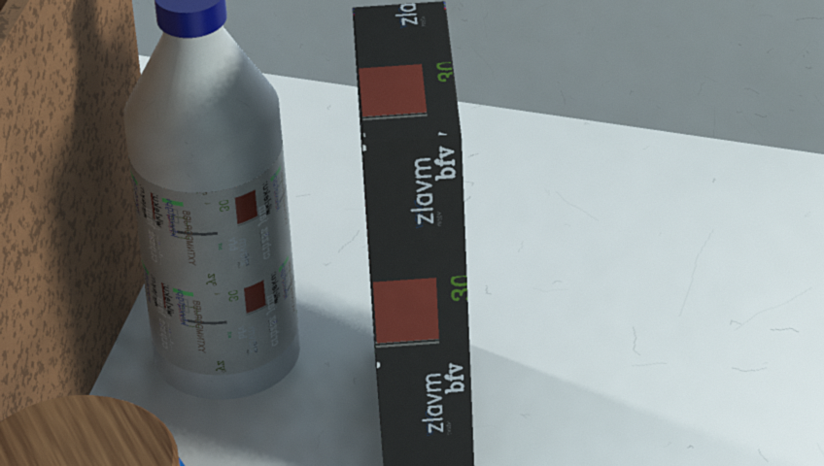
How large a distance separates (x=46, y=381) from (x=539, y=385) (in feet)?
0.736

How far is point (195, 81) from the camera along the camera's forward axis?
1.270 meters

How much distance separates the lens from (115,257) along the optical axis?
1.383 meters

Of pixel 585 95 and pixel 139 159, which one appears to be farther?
pixel 585 95

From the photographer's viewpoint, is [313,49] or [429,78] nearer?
[429,78]

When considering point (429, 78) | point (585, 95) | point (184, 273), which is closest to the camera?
point (429, 78)

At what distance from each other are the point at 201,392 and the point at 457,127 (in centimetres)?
23.0

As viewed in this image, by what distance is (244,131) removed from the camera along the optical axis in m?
1.280

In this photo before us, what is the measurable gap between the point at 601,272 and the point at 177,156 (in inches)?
9.64

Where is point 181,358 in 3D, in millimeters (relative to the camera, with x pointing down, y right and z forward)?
(57, -104, 1355)

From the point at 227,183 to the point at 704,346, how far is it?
0.244m

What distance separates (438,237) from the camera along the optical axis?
1.227m

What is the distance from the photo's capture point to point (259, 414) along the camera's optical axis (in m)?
1.355

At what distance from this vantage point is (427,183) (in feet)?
3.968

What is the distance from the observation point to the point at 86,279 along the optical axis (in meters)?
1.347

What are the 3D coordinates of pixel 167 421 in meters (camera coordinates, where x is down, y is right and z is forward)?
(0.085, -0.110, 1.354)

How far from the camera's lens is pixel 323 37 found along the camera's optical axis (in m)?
1.813
